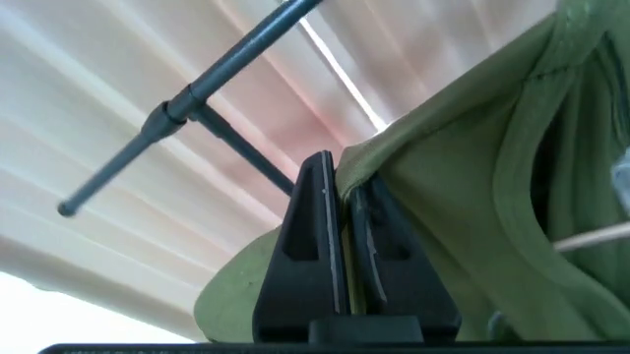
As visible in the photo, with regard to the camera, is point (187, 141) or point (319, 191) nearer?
point (319, 191)

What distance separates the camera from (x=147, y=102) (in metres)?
0.689

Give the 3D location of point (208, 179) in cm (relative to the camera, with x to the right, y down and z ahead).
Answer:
(-27.4, 0.7, 85.2)

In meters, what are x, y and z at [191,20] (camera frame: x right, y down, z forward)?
(-0.218, -0.284, 0.582)

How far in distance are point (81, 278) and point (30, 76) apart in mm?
774

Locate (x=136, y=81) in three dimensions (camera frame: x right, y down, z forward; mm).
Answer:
(-360, -196, 658)

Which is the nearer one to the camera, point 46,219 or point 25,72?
point 25,72

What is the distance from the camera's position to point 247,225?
3.259ft

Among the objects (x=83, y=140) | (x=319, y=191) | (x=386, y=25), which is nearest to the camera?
(x=319, y=191)

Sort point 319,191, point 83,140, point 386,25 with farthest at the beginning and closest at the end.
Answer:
1. point 83,140
2. point 386,25
3. point 319,191

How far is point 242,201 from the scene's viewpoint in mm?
910

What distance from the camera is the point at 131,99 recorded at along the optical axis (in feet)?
2.245

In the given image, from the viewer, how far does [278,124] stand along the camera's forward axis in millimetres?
735

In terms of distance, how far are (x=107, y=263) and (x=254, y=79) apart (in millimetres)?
879

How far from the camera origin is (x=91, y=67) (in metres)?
0.638

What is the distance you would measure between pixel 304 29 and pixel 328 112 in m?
0.191

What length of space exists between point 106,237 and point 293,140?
702mm

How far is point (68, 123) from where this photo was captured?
2.374 feet

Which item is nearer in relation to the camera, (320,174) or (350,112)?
(320,174)

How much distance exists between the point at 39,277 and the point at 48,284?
0.042m

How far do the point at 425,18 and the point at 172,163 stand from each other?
65.2 centimetres

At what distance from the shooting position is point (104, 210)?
36.16 inches

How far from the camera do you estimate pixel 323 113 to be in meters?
0.727
